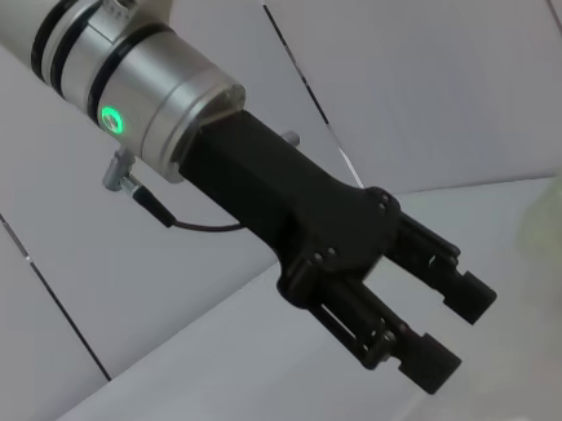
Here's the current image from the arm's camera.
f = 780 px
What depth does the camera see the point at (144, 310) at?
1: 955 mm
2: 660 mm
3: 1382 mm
1: 955 mm
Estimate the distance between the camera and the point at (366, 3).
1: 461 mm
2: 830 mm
2: 830 mm
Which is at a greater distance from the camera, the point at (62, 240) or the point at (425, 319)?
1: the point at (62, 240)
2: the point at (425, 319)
1: the point at (62, 240)
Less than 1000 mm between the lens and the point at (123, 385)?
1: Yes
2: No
1: Yes
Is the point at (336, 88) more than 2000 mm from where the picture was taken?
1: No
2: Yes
1: No
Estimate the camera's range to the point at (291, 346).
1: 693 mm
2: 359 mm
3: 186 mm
1: 693 mm
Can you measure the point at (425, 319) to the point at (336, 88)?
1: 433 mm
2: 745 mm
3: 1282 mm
1: 433 mm
